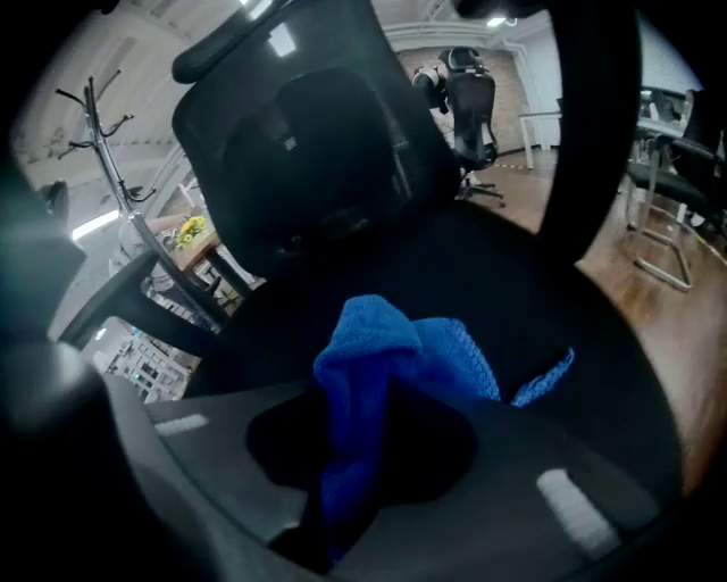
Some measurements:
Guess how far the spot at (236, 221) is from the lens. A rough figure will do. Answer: 27 centimetres.
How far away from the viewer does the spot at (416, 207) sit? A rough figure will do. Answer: 28 centimetres.
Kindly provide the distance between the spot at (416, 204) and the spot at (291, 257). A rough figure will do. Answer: 27 centimetres.
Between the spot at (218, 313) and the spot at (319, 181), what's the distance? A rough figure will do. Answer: 62 centimetres.
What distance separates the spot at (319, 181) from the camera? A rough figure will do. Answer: 25 centimetres.
